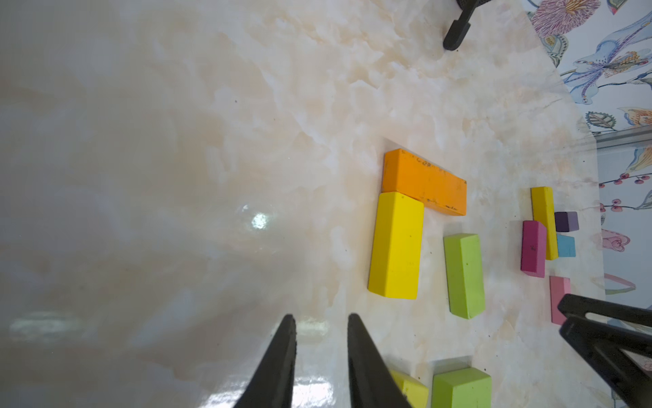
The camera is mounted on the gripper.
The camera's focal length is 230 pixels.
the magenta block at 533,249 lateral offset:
Right: 10 inches
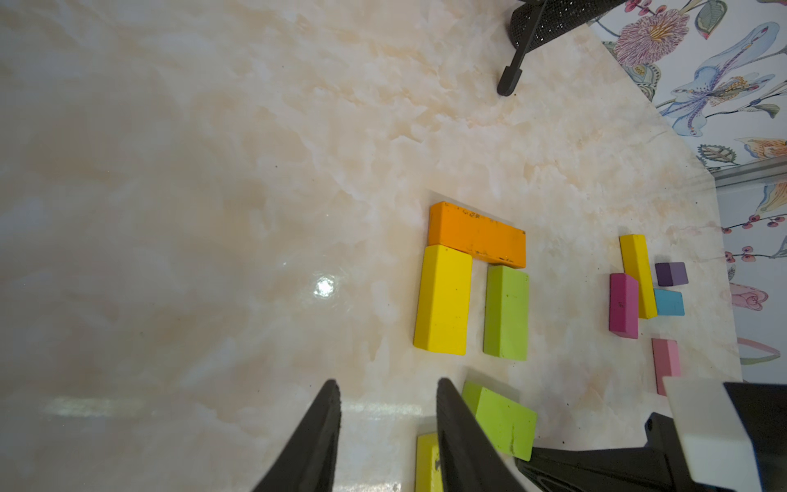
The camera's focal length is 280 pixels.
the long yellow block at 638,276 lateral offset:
Right: 11 inches
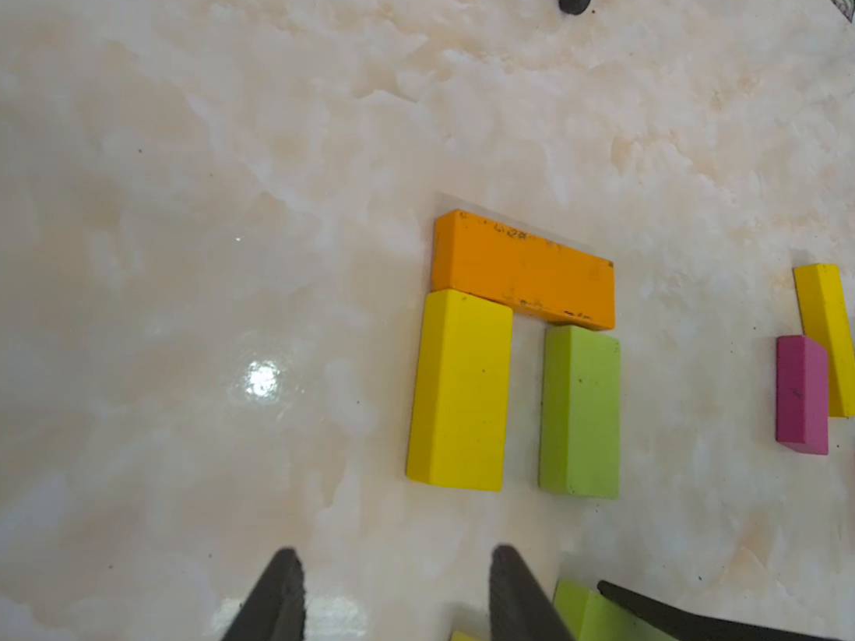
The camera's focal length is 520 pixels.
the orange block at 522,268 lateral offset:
Right: 2 inches
